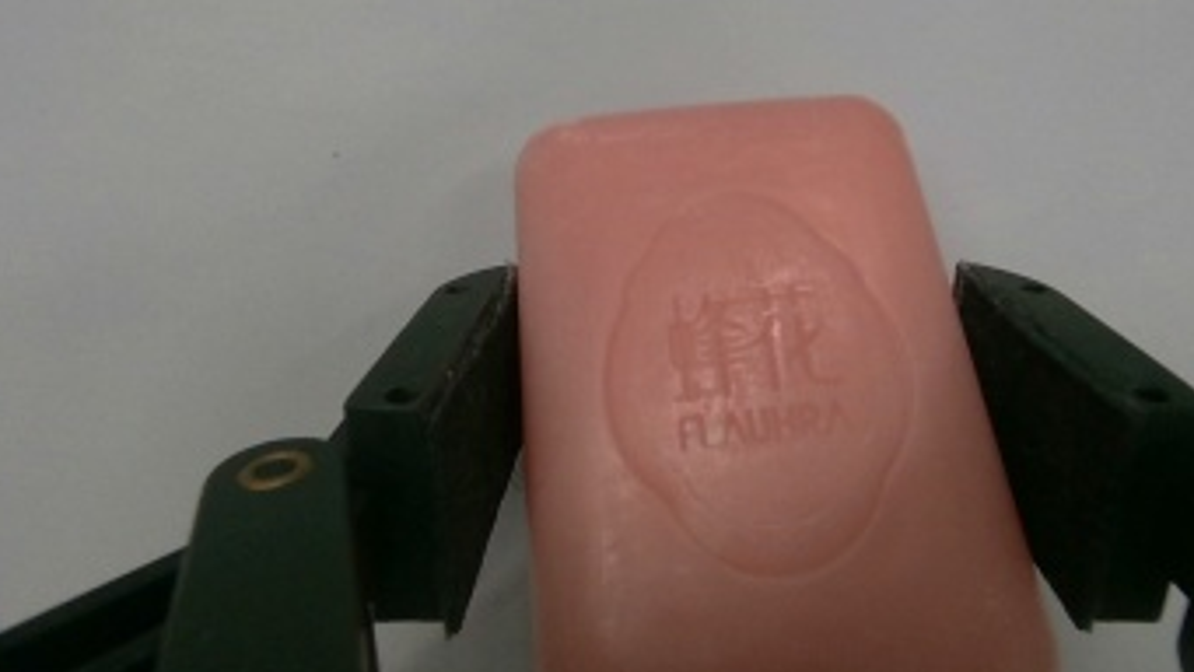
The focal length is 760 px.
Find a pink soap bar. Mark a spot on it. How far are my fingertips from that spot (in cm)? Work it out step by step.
Where the fingertips would meet: pixel (724, 320), depth: about 11.2 cm
Pink soap bar: pixel (782, 547), depth: about 6.9 cm
Ahead = object depth - fingertip depth = 6.9 - 11.2 = -4.3 cm
Right of the fingertips: about 0.1 cm
Down from the fingertips: about 1.8 cm
Total distance = sqrt(ahead^2 + right^2 + down^2) = sqrt((-4.3)^2 + 0.1^2 + 1.8^2) = 4.7 cm
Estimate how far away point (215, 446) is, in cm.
10.7
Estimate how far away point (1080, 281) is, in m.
0.116
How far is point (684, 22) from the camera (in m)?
0.139
